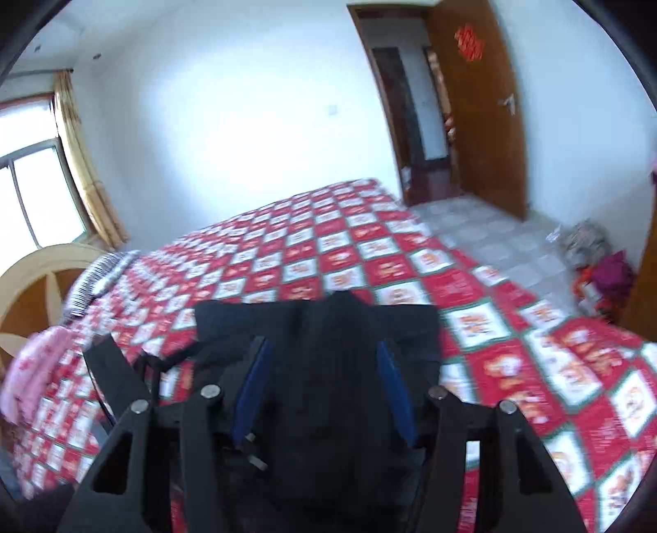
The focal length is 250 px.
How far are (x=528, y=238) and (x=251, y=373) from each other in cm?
173.9

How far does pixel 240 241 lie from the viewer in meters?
0.903

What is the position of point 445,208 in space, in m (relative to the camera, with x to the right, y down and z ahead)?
(1.018, -0.581, 1.848)

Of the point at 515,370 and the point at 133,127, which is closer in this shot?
the point at 515,370

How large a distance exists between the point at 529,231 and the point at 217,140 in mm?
2407

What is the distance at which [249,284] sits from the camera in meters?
0.604

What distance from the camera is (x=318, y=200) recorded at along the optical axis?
3.393 feet

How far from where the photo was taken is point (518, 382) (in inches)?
8.27

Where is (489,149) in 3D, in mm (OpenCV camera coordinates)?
(1278, -999, 1421)

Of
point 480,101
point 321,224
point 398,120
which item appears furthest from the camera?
point 398,120

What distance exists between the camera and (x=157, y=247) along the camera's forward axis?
2044 mm

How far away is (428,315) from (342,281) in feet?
0.677

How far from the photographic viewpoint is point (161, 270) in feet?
3.105

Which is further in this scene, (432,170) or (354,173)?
(432,170)

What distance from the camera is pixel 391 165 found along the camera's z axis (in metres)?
1.936

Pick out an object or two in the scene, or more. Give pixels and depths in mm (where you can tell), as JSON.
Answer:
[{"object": "pink cloth", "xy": [37, 369]}, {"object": "bed", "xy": [534, 369]}, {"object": "door", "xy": [481, 102], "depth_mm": 1241}, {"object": "jacket", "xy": [325, 328]}]

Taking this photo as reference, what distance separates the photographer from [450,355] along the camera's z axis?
0.284m

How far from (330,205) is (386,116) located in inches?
54.61
